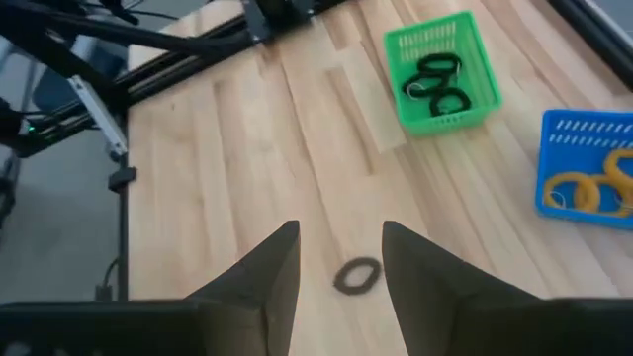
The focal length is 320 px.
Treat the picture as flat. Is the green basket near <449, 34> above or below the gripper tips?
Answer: Above
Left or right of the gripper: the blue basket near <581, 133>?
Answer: Right
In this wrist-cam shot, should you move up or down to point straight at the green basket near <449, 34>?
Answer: Up
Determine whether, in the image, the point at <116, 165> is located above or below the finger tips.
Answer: Above
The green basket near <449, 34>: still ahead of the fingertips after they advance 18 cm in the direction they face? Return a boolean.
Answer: True
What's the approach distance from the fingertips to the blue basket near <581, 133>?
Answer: Approximately 25 cm
